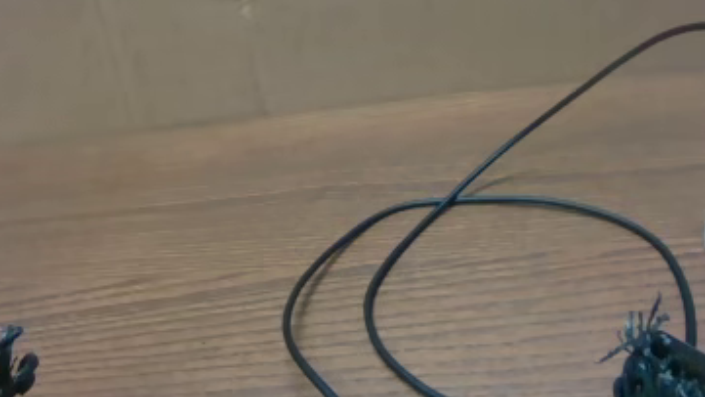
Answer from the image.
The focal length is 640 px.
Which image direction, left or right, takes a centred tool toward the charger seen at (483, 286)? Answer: right
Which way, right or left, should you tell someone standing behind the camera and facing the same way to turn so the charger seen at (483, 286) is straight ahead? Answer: right
